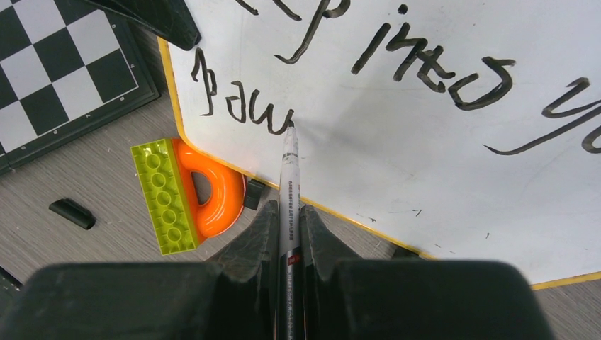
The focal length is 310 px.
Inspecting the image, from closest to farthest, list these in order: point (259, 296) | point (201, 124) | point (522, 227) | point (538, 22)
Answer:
point (259, 296), point (538, 22), point (522, 227), point (201, 124)

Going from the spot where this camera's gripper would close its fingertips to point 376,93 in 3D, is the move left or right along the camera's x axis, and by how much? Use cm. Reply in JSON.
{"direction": "right", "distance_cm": 4.0}

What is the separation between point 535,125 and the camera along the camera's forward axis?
12.5 cm

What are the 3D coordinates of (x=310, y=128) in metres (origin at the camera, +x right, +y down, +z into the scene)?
(0.008, -0.027, 0.181)

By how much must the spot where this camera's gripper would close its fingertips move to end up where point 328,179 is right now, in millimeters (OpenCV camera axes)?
(25, -14, 68)

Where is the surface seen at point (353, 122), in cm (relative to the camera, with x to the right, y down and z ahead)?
(3.0, -2.7, 16.3)

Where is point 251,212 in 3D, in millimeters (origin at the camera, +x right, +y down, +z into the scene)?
(-42, 36, 284)

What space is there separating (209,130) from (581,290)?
344 mm

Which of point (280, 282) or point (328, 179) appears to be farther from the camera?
point (328, 179)

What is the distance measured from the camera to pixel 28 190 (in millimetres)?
301

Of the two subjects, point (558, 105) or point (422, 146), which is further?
point (422, 146)

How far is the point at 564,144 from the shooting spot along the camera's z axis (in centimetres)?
12.7

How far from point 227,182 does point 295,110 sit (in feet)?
0.390

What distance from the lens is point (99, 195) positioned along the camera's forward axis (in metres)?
0.295

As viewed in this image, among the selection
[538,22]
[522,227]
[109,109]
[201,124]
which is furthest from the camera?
[109,109]

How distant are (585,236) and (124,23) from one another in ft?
1.158

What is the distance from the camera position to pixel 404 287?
33mm

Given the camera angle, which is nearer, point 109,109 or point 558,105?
point 558,105

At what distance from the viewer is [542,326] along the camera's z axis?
0.031 metres

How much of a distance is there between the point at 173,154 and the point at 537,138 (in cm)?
24.3

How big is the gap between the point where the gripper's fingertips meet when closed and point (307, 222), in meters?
0.035

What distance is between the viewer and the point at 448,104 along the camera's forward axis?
0.133 metres

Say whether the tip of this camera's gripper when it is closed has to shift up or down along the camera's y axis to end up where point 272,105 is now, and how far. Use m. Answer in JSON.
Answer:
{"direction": "up", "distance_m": 0.058}

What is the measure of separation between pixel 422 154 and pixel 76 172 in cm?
31.0

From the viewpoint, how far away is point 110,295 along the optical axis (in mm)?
32

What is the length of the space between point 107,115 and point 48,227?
0.463ft

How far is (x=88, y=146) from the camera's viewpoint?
0.290 metres
